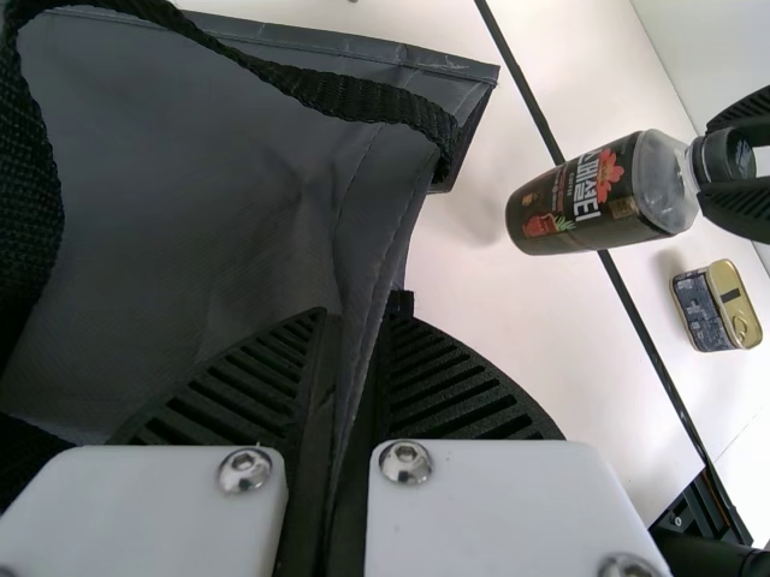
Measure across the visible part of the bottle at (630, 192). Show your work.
Physical size ≈ 6.4 cm
Edges: (620, 140), (640, 240)
Apparent size = sqrt((640 - 620)^2 + (240 - 140)^2) = 102 px
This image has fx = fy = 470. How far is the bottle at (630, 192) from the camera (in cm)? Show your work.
Distance = focal length * physical size / apparent size = 470 * 6.4 / 102 = 29.5 cm
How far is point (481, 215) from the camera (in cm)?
44.2
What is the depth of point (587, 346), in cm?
46.2
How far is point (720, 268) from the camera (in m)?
0.518
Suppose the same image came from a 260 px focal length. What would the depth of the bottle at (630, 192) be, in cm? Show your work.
Distance = focal length * physical size / apparent size = 260 * 6.4 / 102 = 16.3 cm
